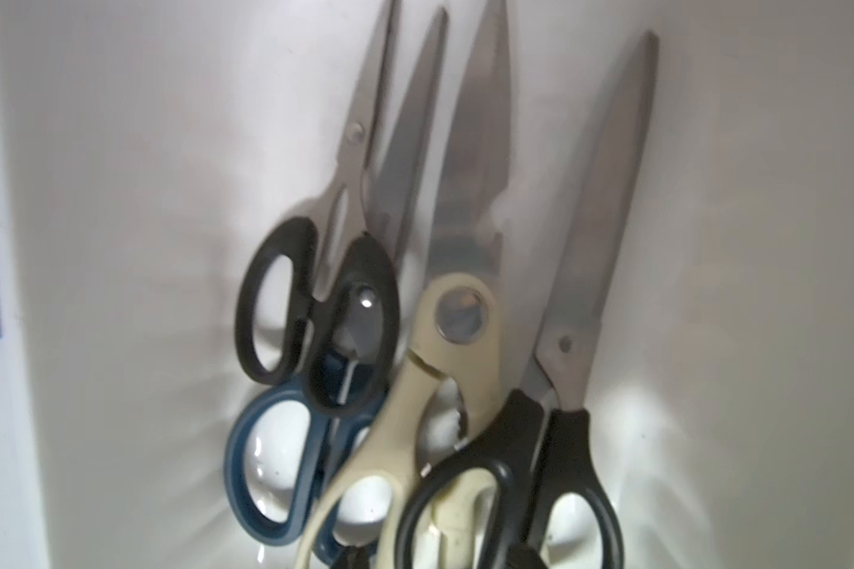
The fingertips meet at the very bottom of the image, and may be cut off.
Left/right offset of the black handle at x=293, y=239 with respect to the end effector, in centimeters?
Left: 4.4 centimeters.
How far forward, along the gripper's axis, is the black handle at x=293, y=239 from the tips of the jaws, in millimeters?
Approx. 63 millimeters.
